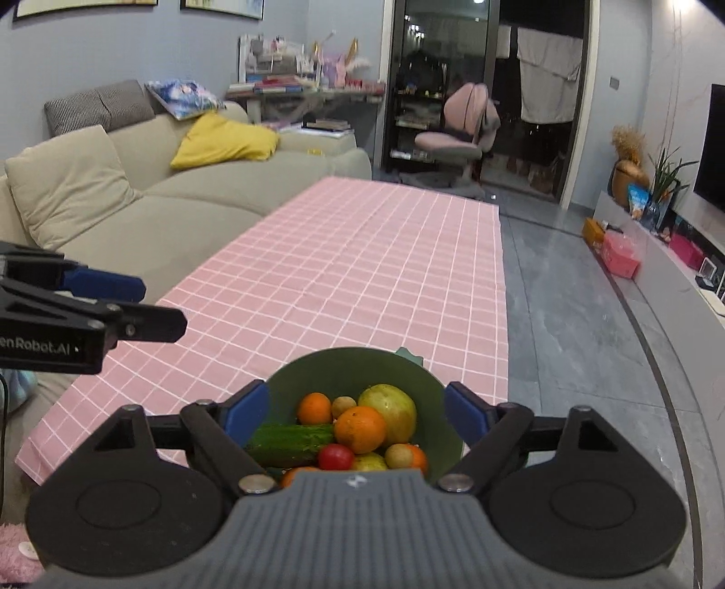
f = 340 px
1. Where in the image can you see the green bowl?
(349, 367)
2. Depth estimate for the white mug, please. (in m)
I can't answer that: there isn't a white mug in the photo.
